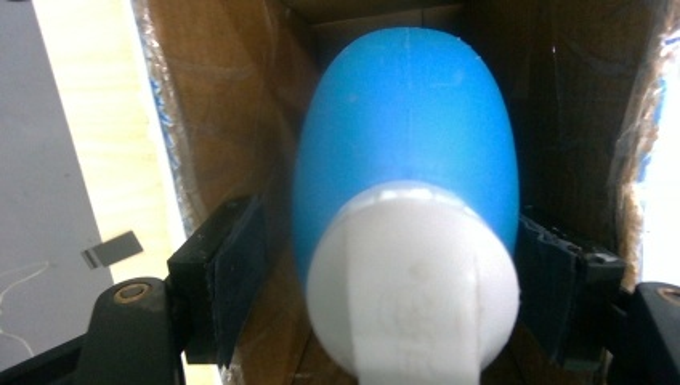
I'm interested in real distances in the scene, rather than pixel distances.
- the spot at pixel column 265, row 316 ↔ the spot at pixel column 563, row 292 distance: 76 millimeters
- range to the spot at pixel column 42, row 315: 1147 millimeters
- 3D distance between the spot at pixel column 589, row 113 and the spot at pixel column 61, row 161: 1266 millimeters
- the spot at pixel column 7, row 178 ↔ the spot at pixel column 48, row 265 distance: 288 millimeters
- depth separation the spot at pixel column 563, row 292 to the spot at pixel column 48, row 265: 1026 millimeters
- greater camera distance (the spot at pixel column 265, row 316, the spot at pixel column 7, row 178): the spot at pixel column 7, row 178
